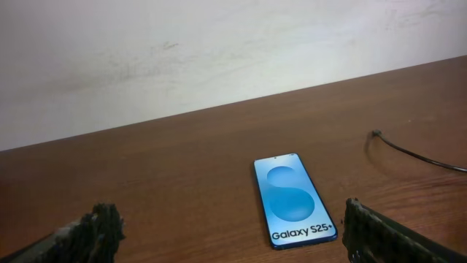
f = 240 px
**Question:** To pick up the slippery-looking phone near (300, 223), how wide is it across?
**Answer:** Approximately 7.4 cm.

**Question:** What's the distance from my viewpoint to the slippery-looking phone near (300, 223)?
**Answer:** Roughly 27.9 cm from the viewpoint.

